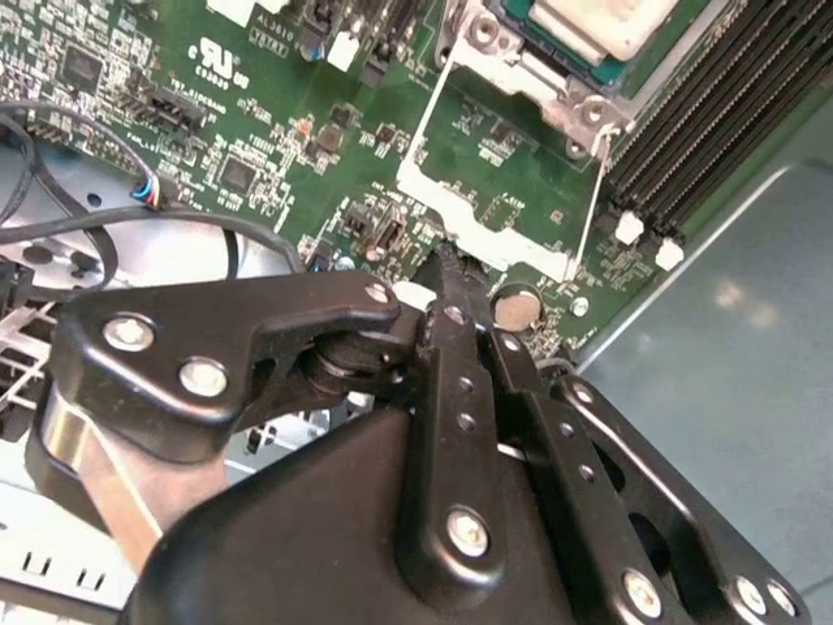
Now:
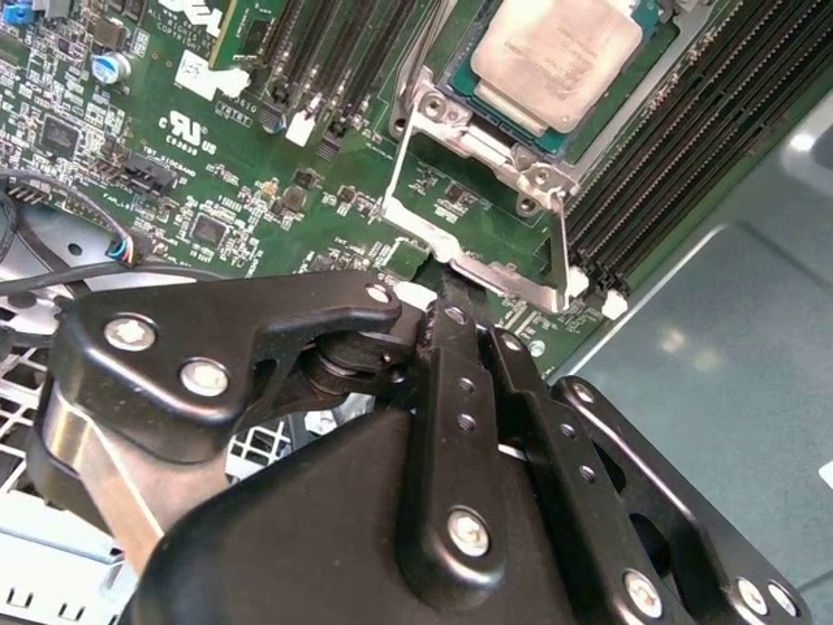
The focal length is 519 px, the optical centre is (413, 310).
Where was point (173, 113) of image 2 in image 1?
[204, 41]
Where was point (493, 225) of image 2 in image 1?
[540, 169]
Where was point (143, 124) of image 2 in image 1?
[172, 54]
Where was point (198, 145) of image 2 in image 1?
[229, 77]
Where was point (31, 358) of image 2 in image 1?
[49, 313]
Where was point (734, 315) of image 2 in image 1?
[809, 256]
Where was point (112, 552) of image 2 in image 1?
hidden
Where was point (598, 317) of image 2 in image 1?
[646, 272]
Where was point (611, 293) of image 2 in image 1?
[665, 241]
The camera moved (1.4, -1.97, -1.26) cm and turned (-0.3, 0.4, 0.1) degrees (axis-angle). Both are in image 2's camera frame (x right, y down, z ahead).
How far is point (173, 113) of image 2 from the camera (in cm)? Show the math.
Match in image 1: (204, 41)
Lens distortion: small
With the camera's turn undone = (204, 41) rotated by (0.3, -0.4, -0.1) degrees = (199, 37)
Disparity in y = 37 - 113 = -76 px
Pixels from centre = 37 - 310 = -273 px
Depth = (focal length * move down - pixels from centre * move ahead) / disparity = (519 * (-1.97) - (-273) * (-1.26)) / (-76) = (-1022.43 - 343.98) / (-76) = -1366.41 / (-76) = 18.0 cm
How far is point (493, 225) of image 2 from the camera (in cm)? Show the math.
Match in image 1: (540, 169)
Lens distortion: small
With the camera's turn undone = (540, 169) rotated by (0.3, -0.4, -0.1) degrees = (536, 166)
Disparity in y = 166 - 225 = -59 px
Pixels from centre = 166 - 310 = -144 px
Depth = (focal length * move down - pixels from centre * move ahead) / disparity = (519 * (-1.97) - (-144) * (-1.26)) / (-59) = (-1022.43 - 181.44) / (-59) = -1203.87 / (-59) = 20.4 cm
